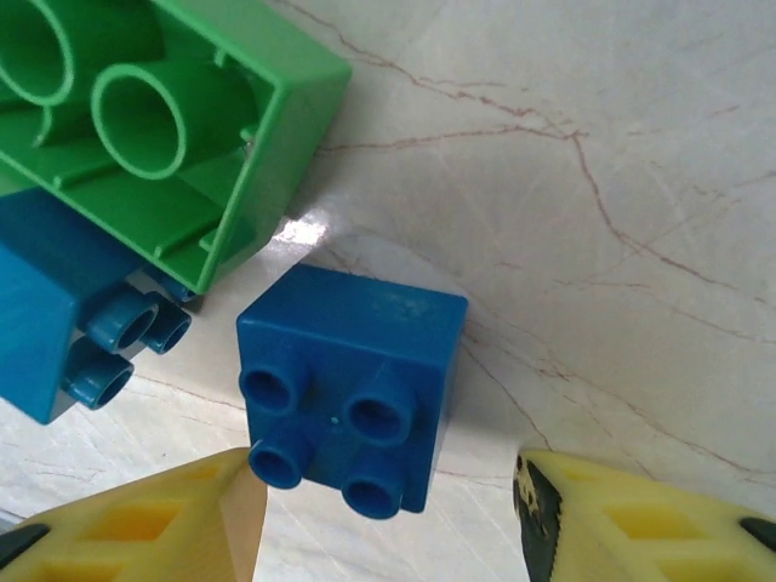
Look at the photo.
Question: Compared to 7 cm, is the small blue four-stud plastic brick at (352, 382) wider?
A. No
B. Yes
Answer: A.

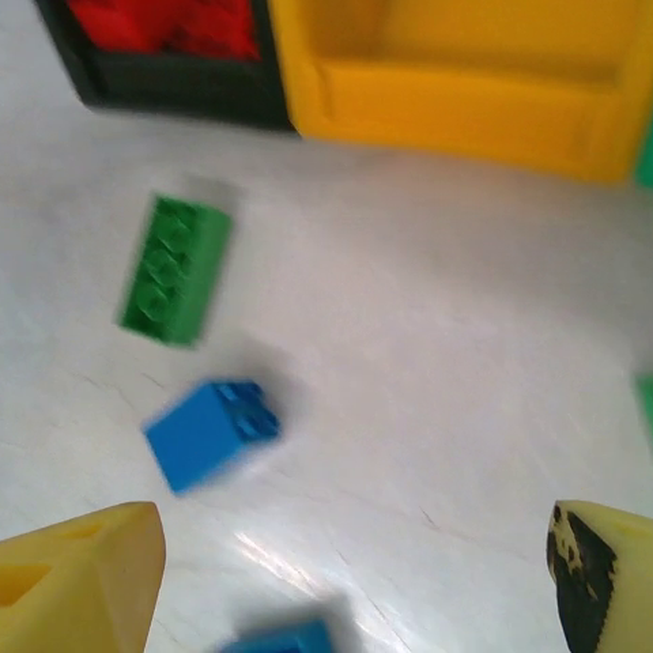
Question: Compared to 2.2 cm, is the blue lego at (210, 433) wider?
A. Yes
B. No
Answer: A.

